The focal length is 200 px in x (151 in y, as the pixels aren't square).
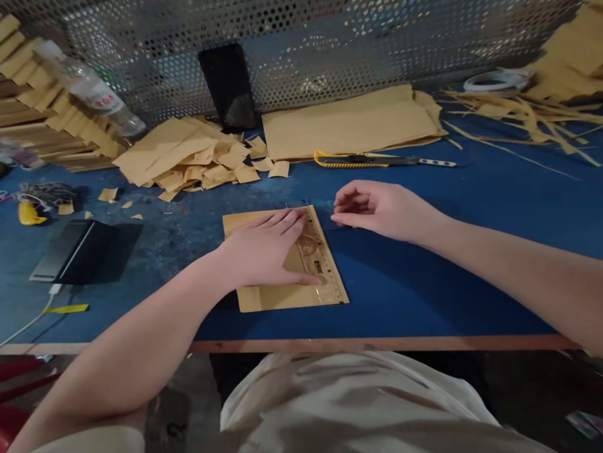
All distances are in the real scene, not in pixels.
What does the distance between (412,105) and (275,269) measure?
468 millimetres

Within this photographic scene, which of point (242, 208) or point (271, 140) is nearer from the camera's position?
point (242, 208)

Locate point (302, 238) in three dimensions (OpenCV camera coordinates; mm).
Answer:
(-1, 25, 301)

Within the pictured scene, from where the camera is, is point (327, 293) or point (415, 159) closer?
point (327, 293)

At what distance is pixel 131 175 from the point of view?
1.073 feet

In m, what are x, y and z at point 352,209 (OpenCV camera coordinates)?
(0.066, -0.030, 0.297)

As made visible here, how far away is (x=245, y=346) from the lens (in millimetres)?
231

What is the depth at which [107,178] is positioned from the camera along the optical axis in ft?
1.232

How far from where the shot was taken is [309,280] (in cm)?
25.7

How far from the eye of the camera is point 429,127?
402 mm

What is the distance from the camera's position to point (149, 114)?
1.325 ft

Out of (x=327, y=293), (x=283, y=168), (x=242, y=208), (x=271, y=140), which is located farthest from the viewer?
(x=271, y=140)

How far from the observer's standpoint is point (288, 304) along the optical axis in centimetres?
25.0

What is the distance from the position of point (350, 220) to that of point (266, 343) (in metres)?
0.223

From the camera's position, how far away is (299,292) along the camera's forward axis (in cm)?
26.0

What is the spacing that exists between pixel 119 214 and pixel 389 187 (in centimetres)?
45.2

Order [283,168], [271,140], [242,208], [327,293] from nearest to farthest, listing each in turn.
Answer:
[327,293]
[242,208]
[283,168]
[271,140]

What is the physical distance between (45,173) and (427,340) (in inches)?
33.81

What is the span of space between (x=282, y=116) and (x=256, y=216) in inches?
12.91

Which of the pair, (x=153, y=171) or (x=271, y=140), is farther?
(x=271, y=140)

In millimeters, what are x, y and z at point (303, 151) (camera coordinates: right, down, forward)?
(1, -181, 383)

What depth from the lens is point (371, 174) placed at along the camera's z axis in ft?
1.199

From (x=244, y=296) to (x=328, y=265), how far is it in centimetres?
12.4
